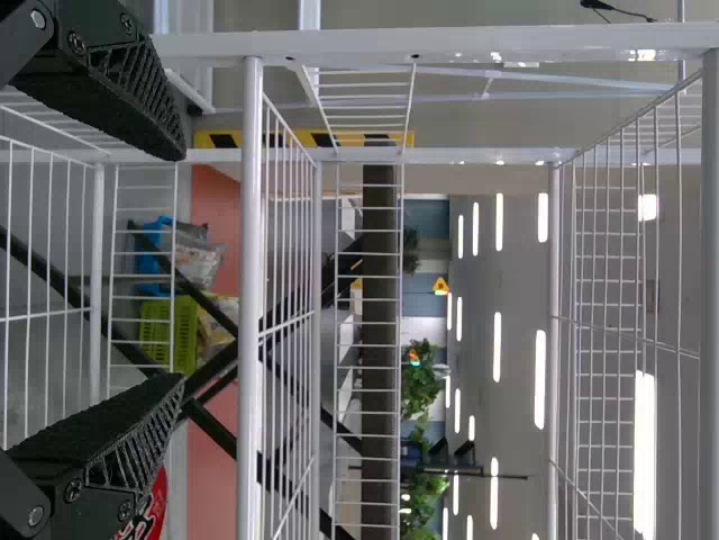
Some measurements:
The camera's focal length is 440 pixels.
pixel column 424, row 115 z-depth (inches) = 60.1
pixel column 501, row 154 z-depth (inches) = 19.8
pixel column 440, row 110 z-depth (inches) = 59.9
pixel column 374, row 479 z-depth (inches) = 20.4
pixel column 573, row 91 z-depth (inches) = 58.1
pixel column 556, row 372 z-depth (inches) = 19.7
